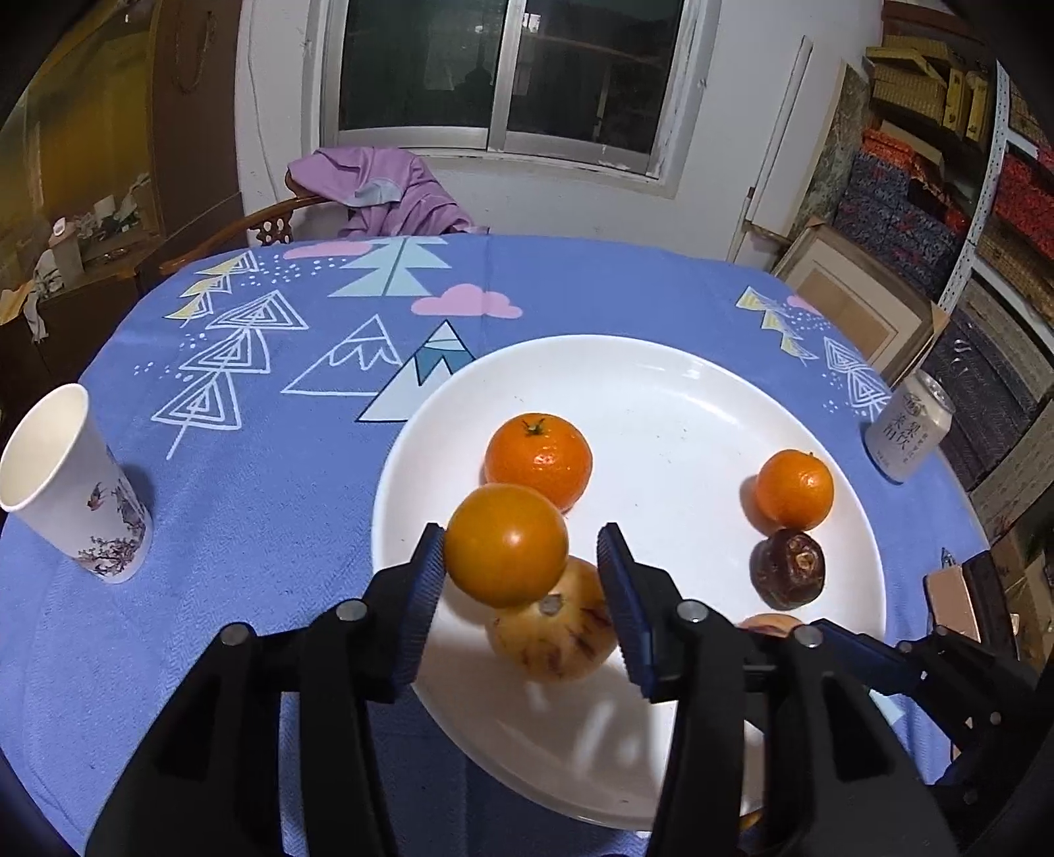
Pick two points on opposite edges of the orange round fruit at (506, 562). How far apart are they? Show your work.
True size ≈ 3.7 cm
Edges: (506, 484), (506, 608)
Size in the image = 608 − 484 = 124 px
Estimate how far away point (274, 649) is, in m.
0.067
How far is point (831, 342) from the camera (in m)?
0.388
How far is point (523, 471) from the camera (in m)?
0.159
